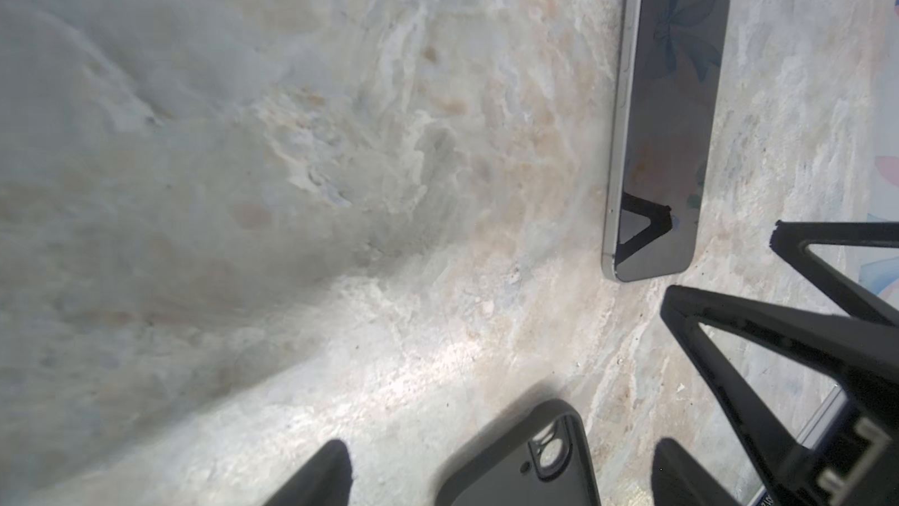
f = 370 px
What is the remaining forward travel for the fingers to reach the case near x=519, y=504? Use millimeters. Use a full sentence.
The remaining forward travel before the fingers are even with the case near x=519, y=504 is 45 millimeters.
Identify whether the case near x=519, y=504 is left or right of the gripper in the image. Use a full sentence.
In the photo, the case near x=519, y=504 is found to the right of the gripper.
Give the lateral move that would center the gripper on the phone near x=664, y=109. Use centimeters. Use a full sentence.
Lining my fingers up with the phone near x=664, y=109 takes a sideways move of 8.3 centimeters right.
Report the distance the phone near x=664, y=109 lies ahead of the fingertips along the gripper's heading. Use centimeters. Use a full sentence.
The fingertips would draw level with the phone near x=664, y=109 after a forward move of 12.7 centimeters.
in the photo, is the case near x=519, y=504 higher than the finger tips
No.
